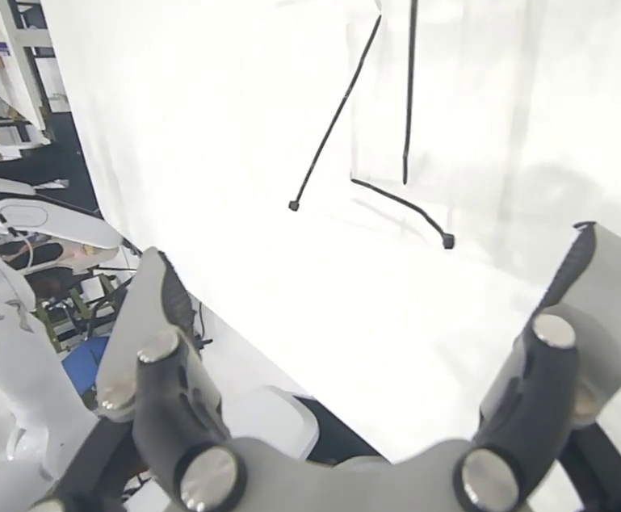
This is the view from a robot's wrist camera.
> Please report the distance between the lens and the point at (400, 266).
Roughly 20.2 centimetres
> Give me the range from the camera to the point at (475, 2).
Roughly 12.0 centimetres
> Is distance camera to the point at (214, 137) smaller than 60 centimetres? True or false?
True
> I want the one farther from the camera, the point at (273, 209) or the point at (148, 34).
The point at (148, 34)
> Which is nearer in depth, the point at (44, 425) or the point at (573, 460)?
The point at (573, 460)
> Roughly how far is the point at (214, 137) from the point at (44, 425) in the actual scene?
Roughly 60.8 centimetres
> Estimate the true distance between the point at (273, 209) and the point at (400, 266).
Roughly 13.3 centimetres
